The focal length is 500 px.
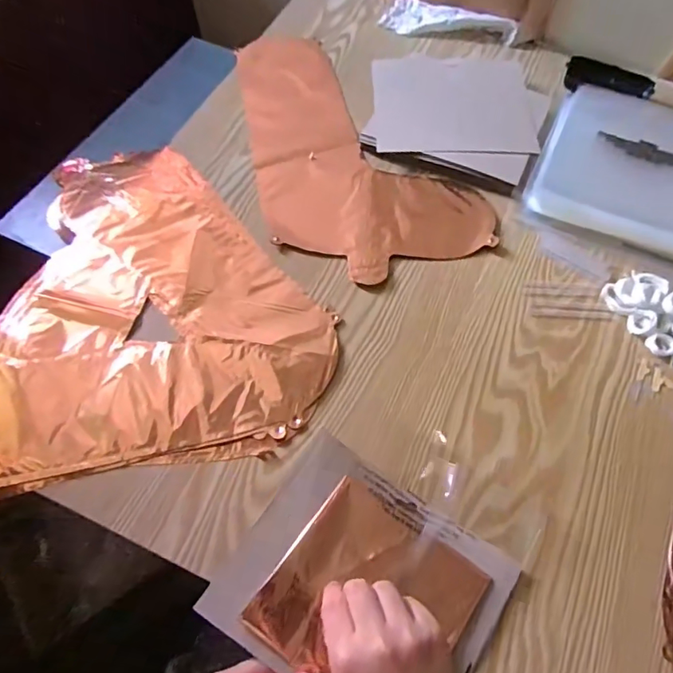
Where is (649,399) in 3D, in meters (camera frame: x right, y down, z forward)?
(0.301, 0.061, 0.465)

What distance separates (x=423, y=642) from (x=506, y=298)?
34.6cm

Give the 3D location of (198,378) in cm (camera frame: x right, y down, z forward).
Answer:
(-12.8, 4.1, 47.3)

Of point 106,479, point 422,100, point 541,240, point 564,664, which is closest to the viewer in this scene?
point 564,664

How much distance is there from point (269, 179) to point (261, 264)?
125 mm

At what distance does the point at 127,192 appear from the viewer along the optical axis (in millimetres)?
601

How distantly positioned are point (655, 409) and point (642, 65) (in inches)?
20.92

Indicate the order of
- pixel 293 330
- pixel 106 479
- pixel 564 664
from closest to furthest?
pixel 564 664
pixel 106 479
pixel 293 330

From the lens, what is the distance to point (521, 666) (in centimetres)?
35.3

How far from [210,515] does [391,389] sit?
0.194 meters

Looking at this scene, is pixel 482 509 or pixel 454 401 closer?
pixel 482 509

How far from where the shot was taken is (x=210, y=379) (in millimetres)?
469

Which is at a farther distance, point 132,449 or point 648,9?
point 648,9

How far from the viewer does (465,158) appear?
0.618 m

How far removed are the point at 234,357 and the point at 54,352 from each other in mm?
172

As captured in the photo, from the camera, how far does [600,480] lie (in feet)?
1.396

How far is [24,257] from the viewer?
1.771 feet

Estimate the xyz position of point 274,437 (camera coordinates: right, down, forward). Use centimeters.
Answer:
(-5.5, 9.1, 44.5)

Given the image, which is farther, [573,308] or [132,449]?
[573,308]

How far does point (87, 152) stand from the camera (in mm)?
674

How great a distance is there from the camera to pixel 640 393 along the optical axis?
18.43 inches

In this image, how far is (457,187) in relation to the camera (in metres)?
0.599

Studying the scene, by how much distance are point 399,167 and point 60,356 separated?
16.73 inches
